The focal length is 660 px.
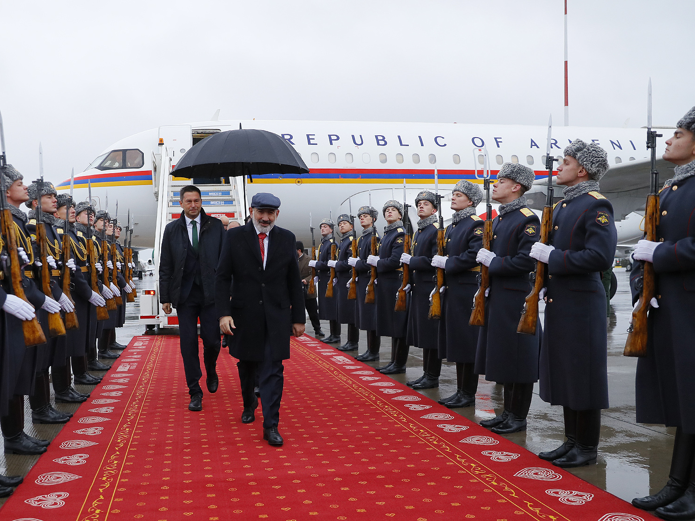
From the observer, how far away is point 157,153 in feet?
42.2

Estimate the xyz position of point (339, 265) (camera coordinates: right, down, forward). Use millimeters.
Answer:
(-100, 67, 8602)

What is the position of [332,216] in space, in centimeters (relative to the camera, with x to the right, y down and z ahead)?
(-31, -93, 1398)

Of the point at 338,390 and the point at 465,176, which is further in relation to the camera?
the point at 465,176

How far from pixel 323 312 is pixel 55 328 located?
5940 mm

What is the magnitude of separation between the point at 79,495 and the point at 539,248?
2706 mm

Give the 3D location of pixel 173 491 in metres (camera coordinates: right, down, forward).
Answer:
(-0.85, 1.14, 3.27)

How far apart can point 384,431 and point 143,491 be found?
5.59 feet

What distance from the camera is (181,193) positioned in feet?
18.2

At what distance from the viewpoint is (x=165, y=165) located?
1158 cm

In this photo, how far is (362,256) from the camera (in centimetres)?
783

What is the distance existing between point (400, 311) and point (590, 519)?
146 inches

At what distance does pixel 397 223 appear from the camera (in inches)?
277

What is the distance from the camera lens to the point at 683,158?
3.08 m

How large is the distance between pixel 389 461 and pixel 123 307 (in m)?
6.11

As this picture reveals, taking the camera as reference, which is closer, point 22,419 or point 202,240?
point 22,419

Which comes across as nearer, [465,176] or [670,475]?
[670,475]

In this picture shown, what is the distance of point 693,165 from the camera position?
300 centimetres

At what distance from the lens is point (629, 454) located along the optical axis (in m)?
3.81

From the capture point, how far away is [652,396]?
10.3 ft

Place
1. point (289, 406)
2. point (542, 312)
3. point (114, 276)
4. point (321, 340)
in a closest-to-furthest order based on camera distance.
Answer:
point (289, 406) → point (114, 276) → point (321, 340) → point (542, 312)

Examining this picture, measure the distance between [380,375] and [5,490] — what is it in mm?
3956

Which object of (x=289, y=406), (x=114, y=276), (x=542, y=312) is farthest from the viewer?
(x=542, y=312)
